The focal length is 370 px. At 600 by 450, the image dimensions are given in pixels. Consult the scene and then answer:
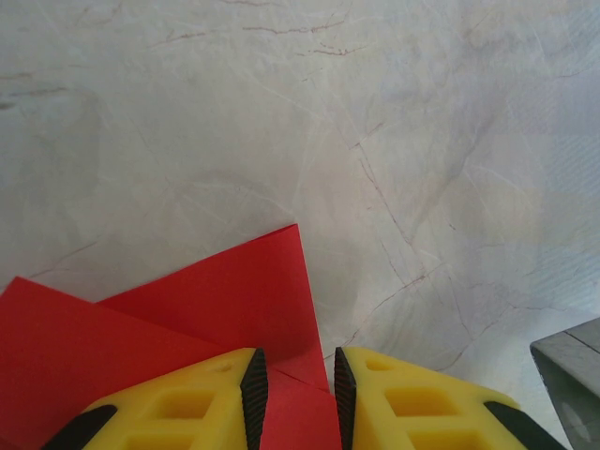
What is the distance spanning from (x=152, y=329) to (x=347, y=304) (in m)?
0.058

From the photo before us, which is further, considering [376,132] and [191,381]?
[376,132]

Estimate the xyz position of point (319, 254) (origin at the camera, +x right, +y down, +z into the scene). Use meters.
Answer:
(0.007, 0.008, 0.101)

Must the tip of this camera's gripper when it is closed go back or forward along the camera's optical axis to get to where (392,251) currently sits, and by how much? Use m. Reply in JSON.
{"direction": "forward", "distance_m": 0.027}

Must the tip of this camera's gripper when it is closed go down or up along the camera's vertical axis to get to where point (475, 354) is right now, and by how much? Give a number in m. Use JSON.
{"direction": "down", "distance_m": 0.024}

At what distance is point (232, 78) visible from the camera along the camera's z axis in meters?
0.077

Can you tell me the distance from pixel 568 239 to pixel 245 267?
0.221 metres

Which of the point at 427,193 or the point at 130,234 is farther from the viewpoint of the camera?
the point at 427,193

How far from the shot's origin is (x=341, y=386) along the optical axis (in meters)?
0.090

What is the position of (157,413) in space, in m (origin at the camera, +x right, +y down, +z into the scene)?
(-0.025, 0.034, 0.067)

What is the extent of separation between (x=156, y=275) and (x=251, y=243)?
22 mm

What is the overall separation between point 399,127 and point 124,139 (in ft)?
0.257

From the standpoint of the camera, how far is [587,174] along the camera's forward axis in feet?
0.718

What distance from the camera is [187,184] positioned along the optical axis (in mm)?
76

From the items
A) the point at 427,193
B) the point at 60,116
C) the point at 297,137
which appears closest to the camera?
the point at 60,116

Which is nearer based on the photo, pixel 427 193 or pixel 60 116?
pixel 60 116

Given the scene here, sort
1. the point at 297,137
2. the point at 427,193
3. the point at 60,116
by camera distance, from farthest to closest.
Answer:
the point at 427,193
the point at 297,137
the point at 60,116

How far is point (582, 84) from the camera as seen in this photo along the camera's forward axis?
7.54 inches

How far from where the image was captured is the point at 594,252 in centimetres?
25.6

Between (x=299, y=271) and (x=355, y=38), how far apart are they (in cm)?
6.2

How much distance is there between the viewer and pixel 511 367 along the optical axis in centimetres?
19.9

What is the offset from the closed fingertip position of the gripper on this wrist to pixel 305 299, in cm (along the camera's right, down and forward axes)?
(0.2, -1.6, 0.5)

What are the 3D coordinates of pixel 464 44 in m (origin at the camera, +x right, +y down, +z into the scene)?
(0.058, -0.062, 0.124)

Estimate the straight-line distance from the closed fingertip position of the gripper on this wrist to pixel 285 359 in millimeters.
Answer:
6

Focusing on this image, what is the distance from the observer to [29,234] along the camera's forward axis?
0.061 meters

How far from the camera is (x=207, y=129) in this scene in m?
0.076
